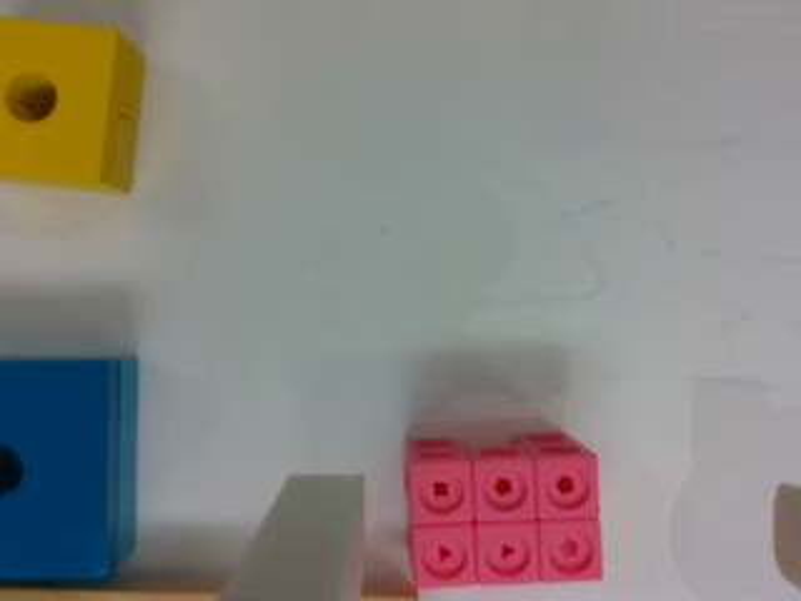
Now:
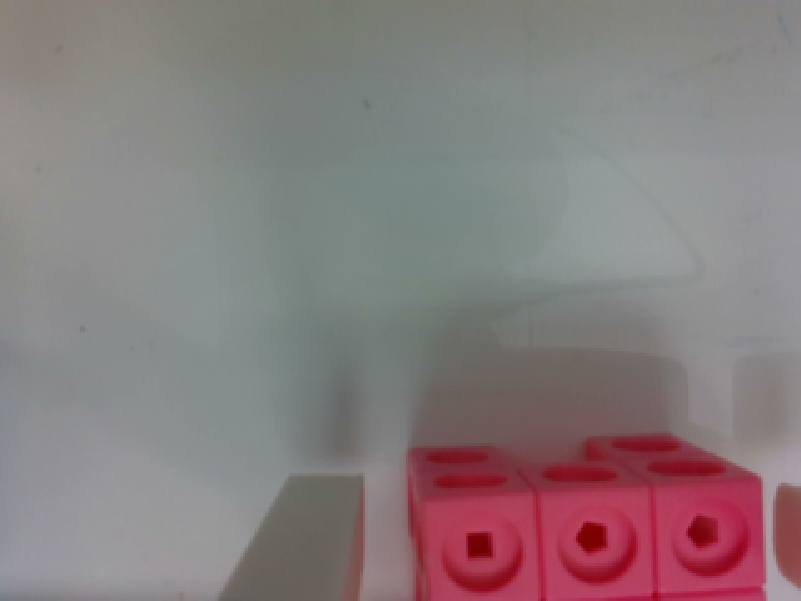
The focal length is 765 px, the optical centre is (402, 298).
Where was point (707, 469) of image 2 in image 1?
[570, 450]
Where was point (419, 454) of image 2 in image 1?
[411, 441]
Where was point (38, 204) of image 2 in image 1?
[187, 286]
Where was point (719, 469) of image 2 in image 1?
[576, 450]
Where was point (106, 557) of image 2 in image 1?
[221, 498]
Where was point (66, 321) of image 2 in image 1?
[201, 357]
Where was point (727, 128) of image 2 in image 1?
[602, 246]
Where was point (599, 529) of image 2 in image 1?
[507, 482]
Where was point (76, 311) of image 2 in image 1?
[207, 351]
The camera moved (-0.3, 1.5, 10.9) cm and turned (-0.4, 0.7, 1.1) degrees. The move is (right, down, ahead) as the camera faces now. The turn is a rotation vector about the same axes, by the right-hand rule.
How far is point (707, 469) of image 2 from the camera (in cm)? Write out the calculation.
Match in image 1: (570, 450)
Lens distortion: small
With the camera's turn undone = (570, 450) rotated by (0.4, -0.7, -1.1) degrees = (563, 441)
Disparity in x = 563 − 707 = -144 px
Pixels from centre = 563 − 402 = 161 px
Depth = (focal length × move right − pixels from centre × move ahead) ÷ disparity = (765 × (-0.3) − 161 × 10.9) ÷ (-144) = (-229.5 − 1754.9) ÷ (-144) = -1984.4 ÷ (-144) = 13.8 cm
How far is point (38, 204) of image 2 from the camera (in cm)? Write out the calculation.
Match in image 1: (187, 286)
Lens distortion: small
With the camera's turn undone = (187, 286) rotated by (0.4, -0.7, -1.1) degrees = (177, 285)
Disparity in x = 177 − 38 = 139 px
Pixels from centre = 177 − 402 = -225 px
Depth = (focal length × move right − pixels from centre × move ahead) ÷ disparity = (765 × (-0.3) − (-225) × 10.9) ÷ 139 = (-229.5 − (-2452.5)) ÷ 139 = 2223 ÷ 139 = 16.0 cm
